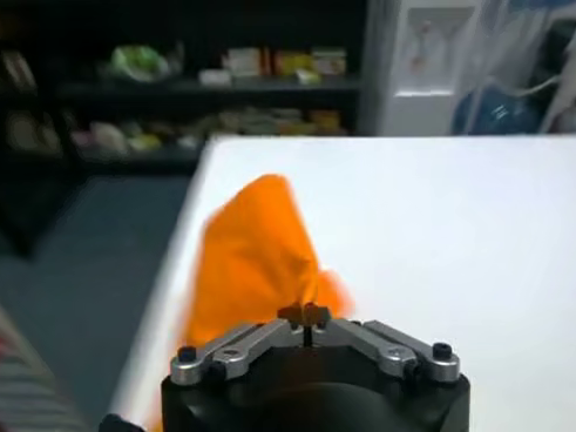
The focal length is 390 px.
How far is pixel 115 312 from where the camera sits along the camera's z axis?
1339mm

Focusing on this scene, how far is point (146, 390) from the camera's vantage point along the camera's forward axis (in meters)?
0.313

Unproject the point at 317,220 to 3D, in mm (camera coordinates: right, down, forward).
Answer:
(35, 5, 471)

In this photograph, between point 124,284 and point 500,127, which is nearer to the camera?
point 124,284

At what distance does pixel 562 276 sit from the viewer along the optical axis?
0.396 metres

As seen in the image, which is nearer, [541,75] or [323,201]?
[323,201]

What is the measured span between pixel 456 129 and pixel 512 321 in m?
1.624

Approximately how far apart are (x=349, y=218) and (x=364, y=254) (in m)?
0.061

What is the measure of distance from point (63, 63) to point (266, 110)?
37.37 inches

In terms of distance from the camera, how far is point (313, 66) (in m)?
1.738

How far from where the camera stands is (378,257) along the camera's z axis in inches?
16.63

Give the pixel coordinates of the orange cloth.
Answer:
(251, 252)

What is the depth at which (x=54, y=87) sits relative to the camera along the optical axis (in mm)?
1685

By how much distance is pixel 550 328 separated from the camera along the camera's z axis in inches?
13.74

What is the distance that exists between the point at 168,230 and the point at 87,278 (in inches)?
14.40

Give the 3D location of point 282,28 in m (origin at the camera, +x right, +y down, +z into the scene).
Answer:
(-0.028, -0.844, 1.741)

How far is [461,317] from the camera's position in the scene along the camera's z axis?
1.185ft

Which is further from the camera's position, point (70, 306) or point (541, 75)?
point (541, 75)
